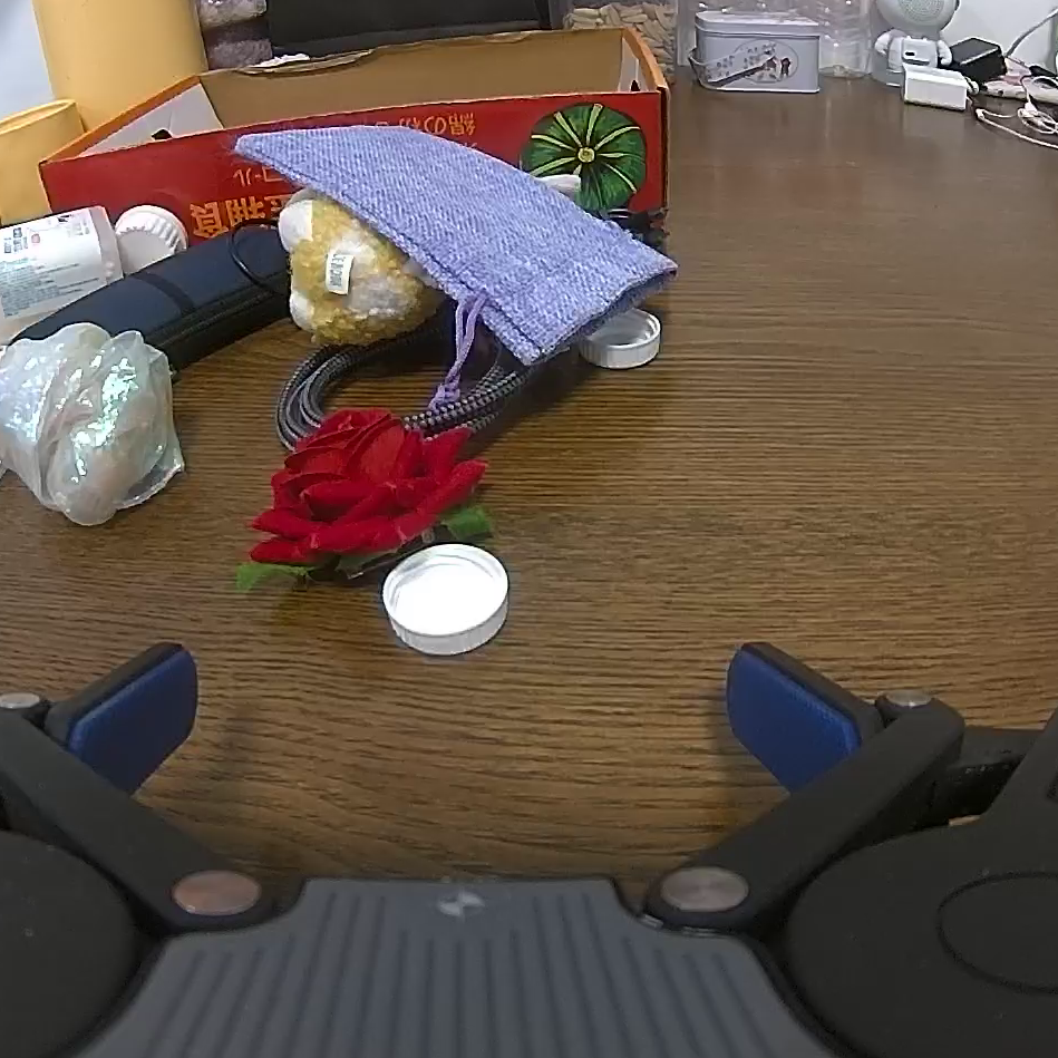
(1) Is the red rose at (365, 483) less than 8 cm in width? Return JSON.
Solution: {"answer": true}
(2) Which side of the image would the smaller white-lidded container at (11, 277) move toward on its way to the box at (544, 100), the left or the right? Return JSON.
Solution: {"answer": "right"}
(3) In terms of the image's left and right, which way does the box at (544, 100) go to reach the red rose? Return JSON.
Solution: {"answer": "left"}
